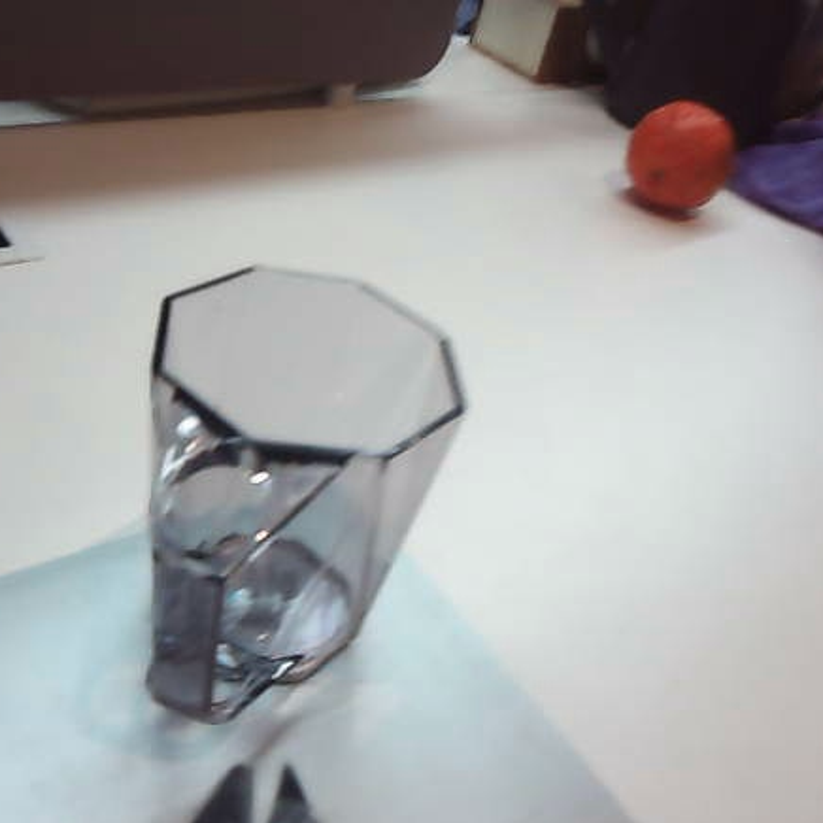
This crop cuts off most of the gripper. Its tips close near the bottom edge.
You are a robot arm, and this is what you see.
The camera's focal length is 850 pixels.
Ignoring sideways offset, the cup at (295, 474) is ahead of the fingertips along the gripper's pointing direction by 10 centimetres.
